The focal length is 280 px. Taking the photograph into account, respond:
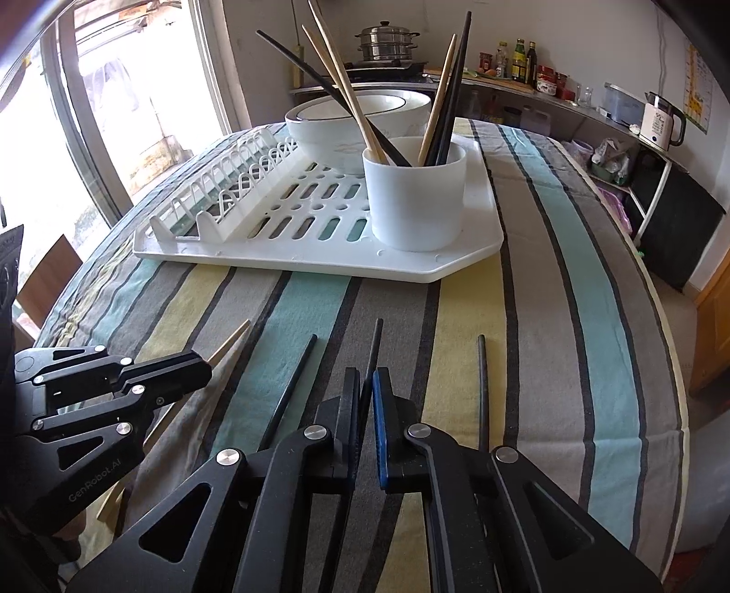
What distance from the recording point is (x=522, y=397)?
0.419ft

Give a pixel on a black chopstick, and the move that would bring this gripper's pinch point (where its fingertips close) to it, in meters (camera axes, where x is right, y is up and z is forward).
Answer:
(374, 346), offset (0.005, 0.014, 0.027)

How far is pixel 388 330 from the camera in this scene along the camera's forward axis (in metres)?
0.162

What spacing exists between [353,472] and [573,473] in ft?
0.401

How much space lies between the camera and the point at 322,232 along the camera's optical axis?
214 millimetres

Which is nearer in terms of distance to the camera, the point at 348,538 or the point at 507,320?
the point at 348,538

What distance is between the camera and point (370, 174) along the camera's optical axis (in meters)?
0.157

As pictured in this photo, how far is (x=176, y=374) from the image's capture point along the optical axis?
121 mm

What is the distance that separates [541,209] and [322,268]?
0.221 m

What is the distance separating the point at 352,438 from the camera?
79 mm

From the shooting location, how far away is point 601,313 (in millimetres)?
150

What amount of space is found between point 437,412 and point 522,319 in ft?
0.269

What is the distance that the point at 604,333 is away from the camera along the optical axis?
0.140 m

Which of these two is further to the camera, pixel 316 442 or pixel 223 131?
pixel 223 131

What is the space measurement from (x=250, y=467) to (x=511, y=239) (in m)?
0.228

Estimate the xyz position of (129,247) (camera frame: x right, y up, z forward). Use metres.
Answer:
(-0.310, 0.077, 0.272)

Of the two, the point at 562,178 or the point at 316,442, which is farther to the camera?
the point at 562,178

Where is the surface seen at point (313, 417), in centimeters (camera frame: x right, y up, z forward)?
(-2.5, -5.7, 13.4)
